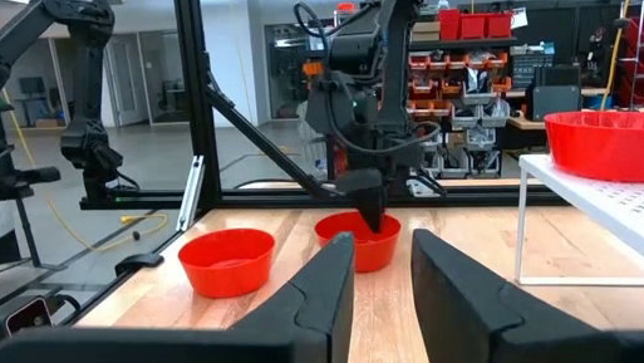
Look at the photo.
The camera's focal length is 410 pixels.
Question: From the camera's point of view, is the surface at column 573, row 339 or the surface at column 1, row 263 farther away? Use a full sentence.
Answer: Of the surface at column 1, row 263 and the surface at column 573, row 339, the one with the larger depth is the surface at column 1, row 263.

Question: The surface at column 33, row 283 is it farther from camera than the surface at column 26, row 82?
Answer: nope

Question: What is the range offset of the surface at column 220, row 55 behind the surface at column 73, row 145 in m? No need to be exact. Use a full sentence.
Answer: The surface at column 220, row 55 is farther from the camera than the surface at column 73, row 145 by 3.9 metres.

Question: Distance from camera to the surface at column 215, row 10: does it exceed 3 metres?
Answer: yep

